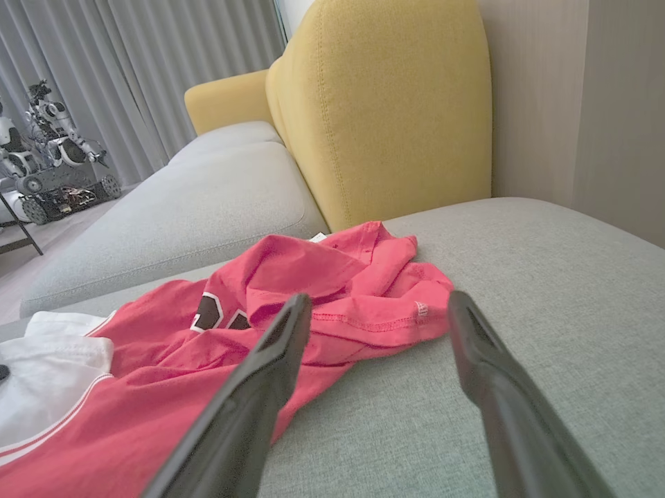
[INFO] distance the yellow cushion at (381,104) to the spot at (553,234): 0.316 m
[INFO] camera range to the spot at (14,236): 2.713 m
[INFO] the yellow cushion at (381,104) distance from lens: 0.522 m
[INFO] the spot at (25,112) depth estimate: 3.181 m
